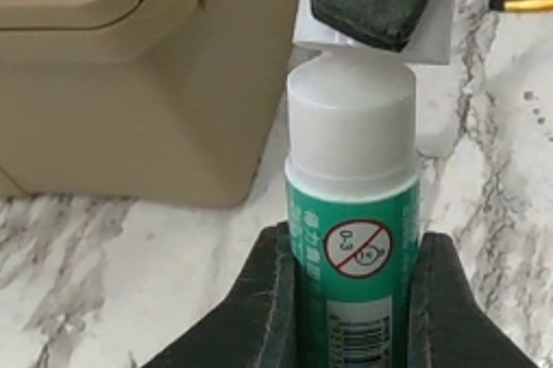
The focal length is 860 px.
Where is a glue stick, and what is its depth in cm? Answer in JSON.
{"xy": [351, 101], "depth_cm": 11.0}
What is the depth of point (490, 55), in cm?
52.8
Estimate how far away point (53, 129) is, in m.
0.439
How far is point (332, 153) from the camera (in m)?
0.112
